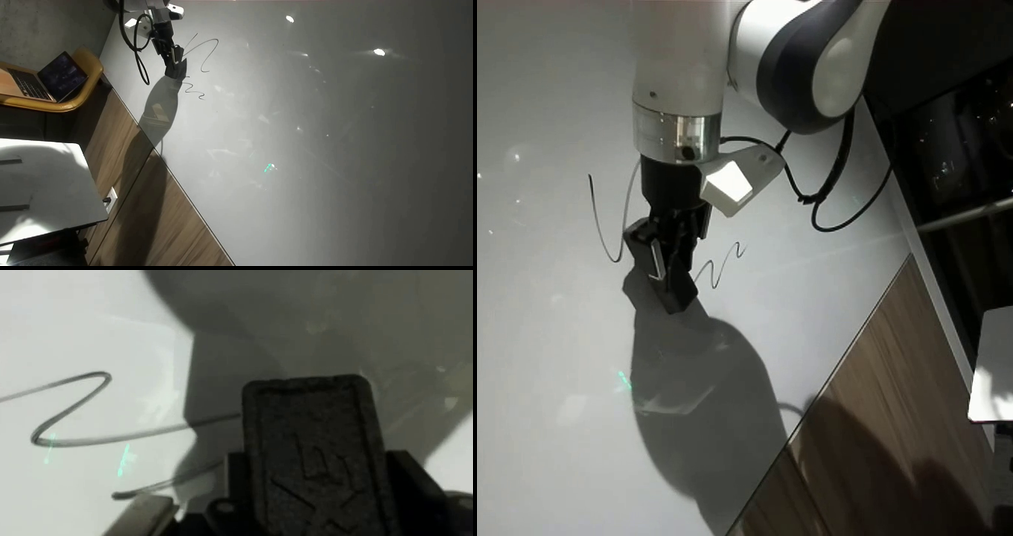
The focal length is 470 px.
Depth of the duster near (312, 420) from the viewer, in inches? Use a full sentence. The camera is separated from the duster near (312, 420) by 6.6 inches.
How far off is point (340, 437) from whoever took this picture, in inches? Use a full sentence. Point (340, 437) appears at a camera distance of 6.4 inches.
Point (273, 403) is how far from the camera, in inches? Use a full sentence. The range from the camera to point (273, 403) is 6.8 inches.
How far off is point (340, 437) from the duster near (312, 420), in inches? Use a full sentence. The vector from the duster near (312, 420) to point (340, 437) has a length of 0.5 inches.
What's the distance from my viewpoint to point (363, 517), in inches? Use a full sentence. From the viewpoint of this photo, point (363, 517) is 5.8 inches away.
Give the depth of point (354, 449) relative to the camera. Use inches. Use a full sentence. The image puts point (354, 449) at a depth of 6.3 inches.
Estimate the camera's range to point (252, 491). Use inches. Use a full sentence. Seen from the camera, point (252, 491) lies at a depth of 5.6 inches.
